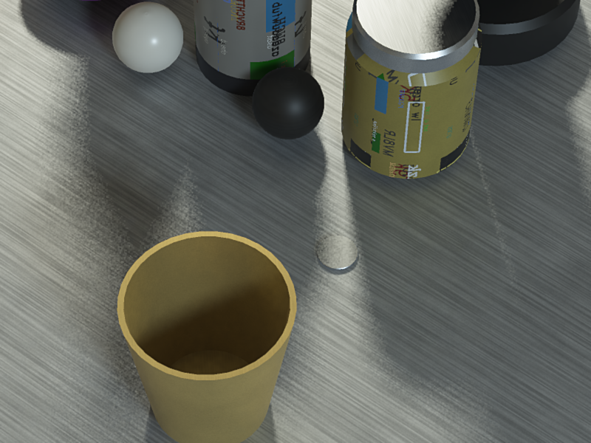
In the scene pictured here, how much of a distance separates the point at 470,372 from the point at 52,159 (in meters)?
0.261

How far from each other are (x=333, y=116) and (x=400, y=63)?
4.39 inches

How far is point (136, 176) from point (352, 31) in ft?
0.490

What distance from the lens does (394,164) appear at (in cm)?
113.2

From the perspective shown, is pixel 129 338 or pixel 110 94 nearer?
pixel 129 338

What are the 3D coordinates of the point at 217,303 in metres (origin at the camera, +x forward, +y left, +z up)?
(1.051, 0.039, -0.041)

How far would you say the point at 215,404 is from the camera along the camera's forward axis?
0.996m

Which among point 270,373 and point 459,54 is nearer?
point 270,373

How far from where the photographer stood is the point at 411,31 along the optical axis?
107.3cm

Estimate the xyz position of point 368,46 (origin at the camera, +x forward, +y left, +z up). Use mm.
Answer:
(1074, -37, 90)

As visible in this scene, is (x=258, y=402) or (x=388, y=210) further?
(x=388, y=210)

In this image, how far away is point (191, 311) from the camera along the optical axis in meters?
1.054

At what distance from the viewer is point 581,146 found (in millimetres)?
1163

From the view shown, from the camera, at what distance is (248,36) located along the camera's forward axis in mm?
1139

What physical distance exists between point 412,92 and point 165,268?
0.535ft

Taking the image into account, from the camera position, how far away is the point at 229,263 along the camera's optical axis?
1029 mm

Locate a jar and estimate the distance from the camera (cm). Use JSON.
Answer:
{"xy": [410, 83], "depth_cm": 107.7}

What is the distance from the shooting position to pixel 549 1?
1179mm
